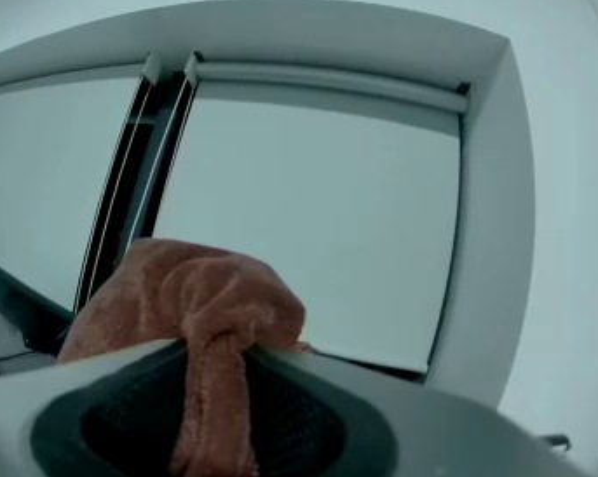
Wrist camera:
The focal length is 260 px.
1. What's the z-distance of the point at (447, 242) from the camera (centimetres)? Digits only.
59.3
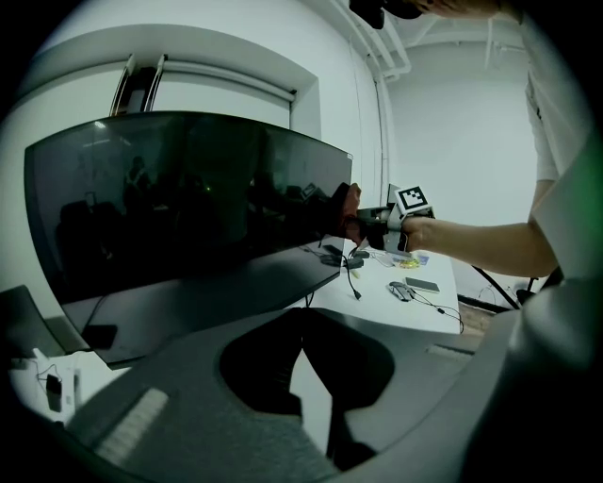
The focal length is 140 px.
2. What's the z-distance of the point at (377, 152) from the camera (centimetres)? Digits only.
121.4
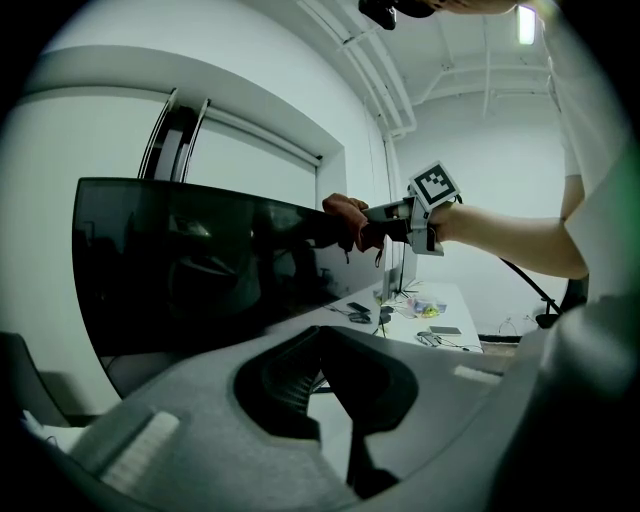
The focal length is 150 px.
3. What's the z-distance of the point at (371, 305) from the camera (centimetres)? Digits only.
42.3
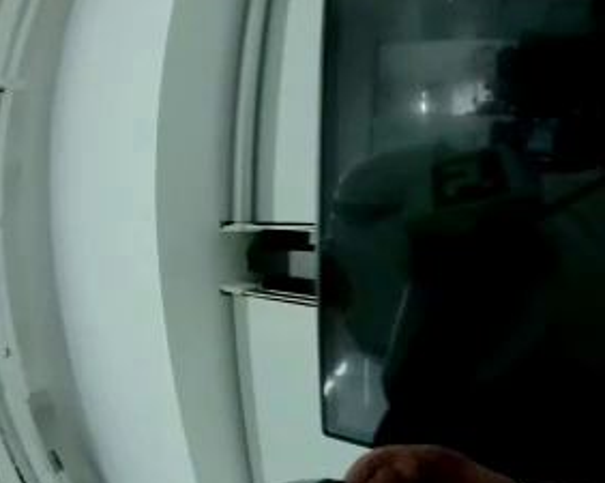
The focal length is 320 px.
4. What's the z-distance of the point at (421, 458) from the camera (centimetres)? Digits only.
8.0
